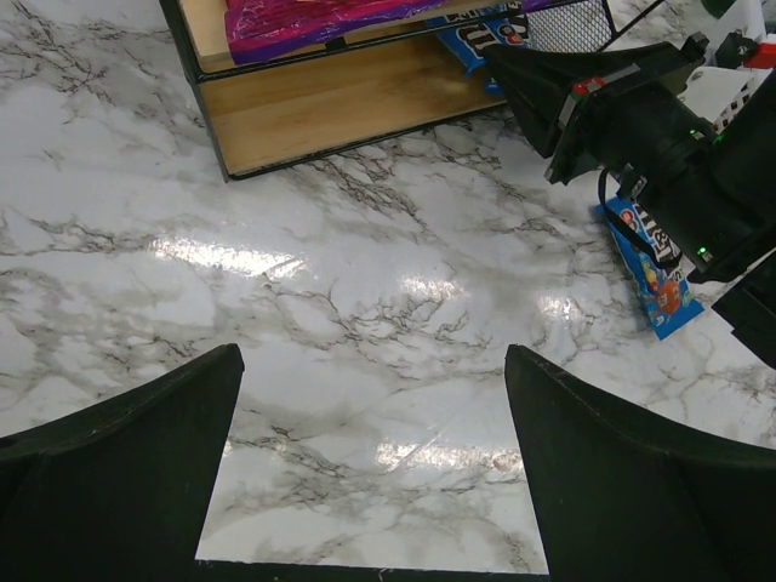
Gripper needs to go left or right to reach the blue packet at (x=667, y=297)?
right
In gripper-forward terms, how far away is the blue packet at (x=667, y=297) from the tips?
roughly 198 mm
